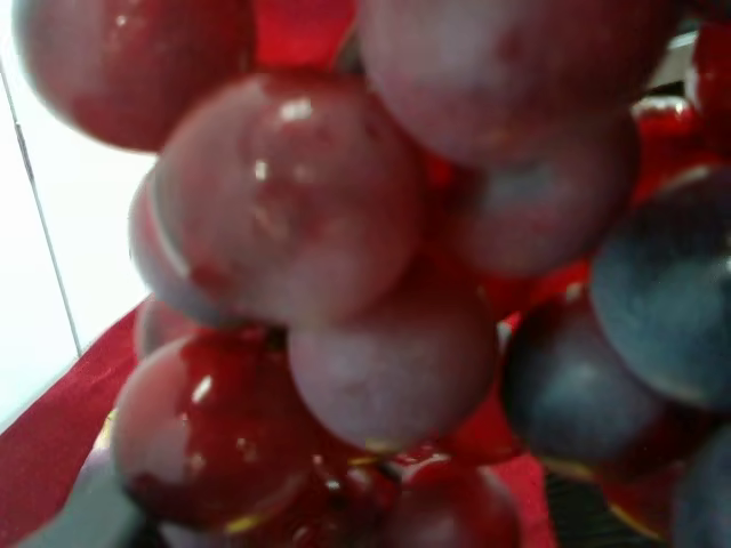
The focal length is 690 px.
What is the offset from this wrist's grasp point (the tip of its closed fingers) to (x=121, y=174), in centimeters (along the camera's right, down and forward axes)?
(-21.2, -11.3, 47.1)

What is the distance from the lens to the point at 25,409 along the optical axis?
0.558 m

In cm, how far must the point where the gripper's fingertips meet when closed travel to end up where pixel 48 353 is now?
52.7

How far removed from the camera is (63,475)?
90 mm

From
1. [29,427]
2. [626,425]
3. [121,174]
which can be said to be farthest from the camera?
[121,174]

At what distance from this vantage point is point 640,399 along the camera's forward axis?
0.278 feet

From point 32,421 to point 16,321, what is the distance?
0.078 metres

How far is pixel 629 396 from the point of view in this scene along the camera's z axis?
85mm

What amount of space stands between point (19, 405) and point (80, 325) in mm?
78

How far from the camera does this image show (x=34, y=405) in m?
0.552

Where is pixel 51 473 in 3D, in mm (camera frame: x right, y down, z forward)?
(-41, 25, 91)

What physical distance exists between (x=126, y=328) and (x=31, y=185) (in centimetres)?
16.1

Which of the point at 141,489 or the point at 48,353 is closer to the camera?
the point at 141,489

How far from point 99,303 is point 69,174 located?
0.123 meters

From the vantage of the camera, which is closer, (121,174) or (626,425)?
(626,425)

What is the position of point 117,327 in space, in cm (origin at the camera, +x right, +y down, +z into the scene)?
(-22.5, 4.6, 62.7)

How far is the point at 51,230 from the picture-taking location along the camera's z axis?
54.2cm

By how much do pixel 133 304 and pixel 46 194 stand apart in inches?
5.91

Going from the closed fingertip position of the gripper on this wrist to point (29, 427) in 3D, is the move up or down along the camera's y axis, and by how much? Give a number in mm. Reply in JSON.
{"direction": "down", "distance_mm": 88}

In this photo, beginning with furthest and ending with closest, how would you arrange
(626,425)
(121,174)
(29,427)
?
1. (121,174)
2. (29,427)
3. (626,425)

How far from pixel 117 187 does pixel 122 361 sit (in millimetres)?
146

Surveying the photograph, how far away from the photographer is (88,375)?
1.901ft

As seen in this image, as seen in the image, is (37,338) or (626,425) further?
(37,338)

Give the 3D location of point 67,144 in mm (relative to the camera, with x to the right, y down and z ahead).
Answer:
(-228, -100, 534)

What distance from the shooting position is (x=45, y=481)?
3.50 inches

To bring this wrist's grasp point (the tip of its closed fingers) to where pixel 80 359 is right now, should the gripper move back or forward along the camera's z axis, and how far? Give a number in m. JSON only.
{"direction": "forward", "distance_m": 0.475}

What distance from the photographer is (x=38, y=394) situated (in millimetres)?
571
